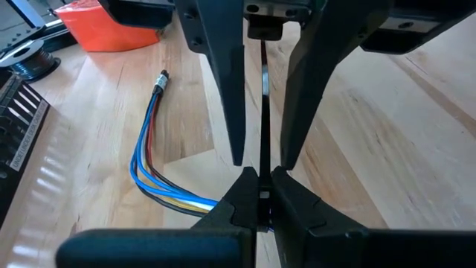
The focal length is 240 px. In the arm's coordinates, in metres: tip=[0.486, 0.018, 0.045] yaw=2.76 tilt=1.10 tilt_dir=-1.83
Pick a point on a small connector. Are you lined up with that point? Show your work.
Small connector: at (162, 79)
Where the gripper would land if it went straight down: (277, 222)
Gap right in the picture: about -0.108 m
Gap up in the picture: about 0.167 m
Picture right, in the arm's axes = (cos(yaw), sin(yaw)) = (cos(2.76), sin(2.76)) = (-0.928, 0.372)
Picture up, in the arm's axes = (-sin(yaw), cos(yaw)) = (-0.372, -0.928)
Move = gap right * picture right + gap up * picture up = -0.108 * (-0.928, 0.372) + 0.167 * (-0.372, -0.928) = (0.038, -0.195) m
Goal = tip + move = (0.486, 0.018) + (0.038, -0.195) = (0.524, -0.177) m
Length of the move = sqrt(0.038^2 + (-0.195)^2) = 0.199 m
Lined up (within 0.02 m)? 0.199 >= 0.02, so no
